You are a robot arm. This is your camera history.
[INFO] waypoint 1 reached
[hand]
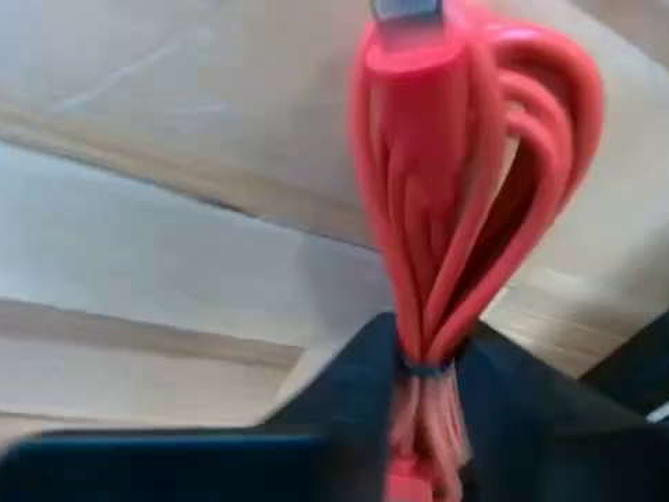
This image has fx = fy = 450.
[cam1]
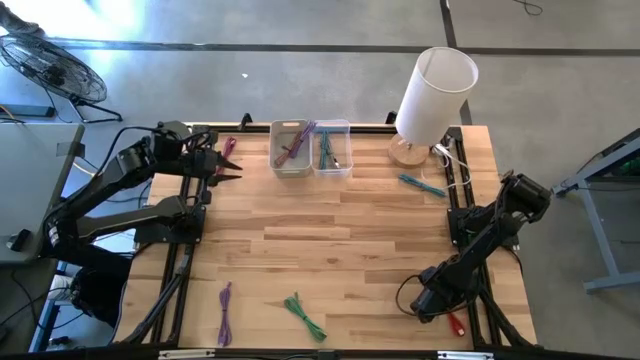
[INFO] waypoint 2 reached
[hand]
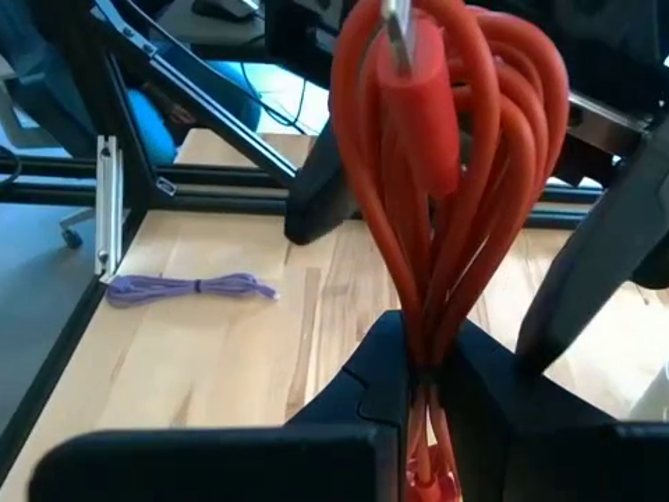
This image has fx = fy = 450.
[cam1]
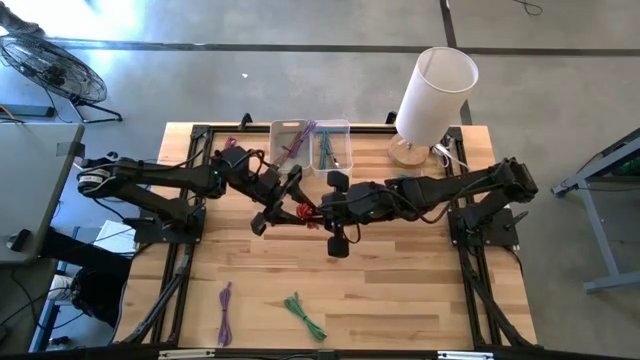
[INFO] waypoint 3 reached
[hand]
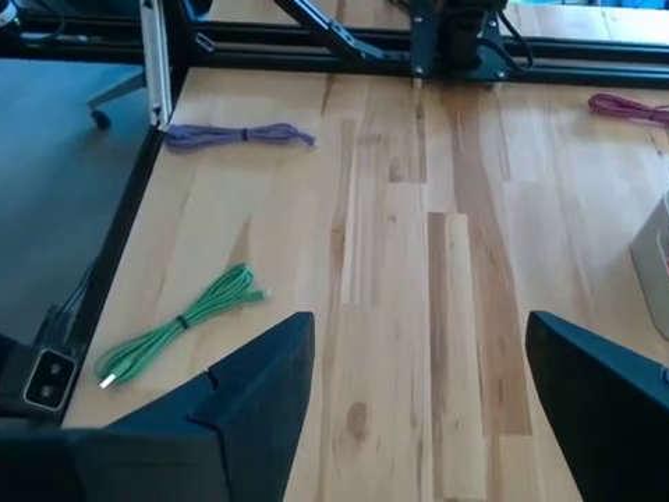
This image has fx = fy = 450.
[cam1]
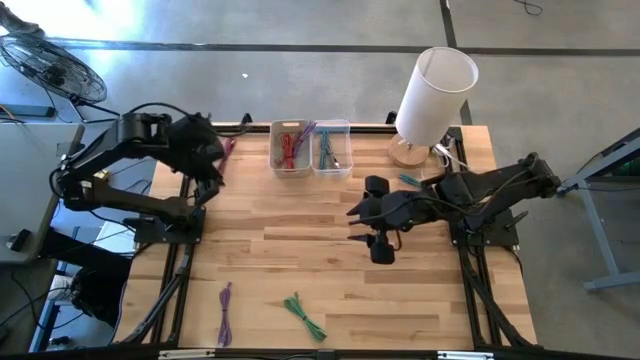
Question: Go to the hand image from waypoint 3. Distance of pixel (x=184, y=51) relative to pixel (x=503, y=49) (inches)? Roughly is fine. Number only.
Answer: 16

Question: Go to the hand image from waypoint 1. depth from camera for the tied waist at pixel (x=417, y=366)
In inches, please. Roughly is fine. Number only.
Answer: 4

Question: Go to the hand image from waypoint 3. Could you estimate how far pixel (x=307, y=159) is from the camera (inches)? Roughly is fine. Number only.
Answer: 21

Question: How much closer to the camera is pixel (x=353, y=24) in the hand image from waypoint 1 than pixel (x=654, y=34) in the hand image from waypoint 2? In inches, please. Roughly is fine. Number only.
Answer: 1

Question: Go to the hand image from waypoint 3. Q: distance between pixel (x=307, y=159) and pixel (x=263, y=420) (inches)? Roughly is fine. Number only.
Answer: 19

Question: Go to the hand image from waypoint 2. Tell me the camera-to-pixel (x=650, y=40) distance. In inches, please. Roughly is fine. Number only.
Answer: 4

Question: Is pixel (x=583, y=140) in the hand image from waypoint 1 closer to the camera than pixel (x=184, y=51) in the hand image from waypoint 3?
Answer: Yes.

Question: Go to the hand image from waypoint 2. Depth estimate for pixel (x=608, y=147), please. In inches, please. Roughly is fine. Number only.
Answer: 5

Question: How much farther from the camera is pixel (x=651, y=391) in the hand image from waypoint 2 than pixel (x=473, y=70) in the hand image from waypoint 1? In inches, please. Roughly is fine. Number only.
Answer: 12

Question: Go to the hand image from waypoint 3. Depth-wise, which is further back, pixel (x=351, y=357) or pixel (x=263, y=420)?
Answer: pixel (x=351, y=357)

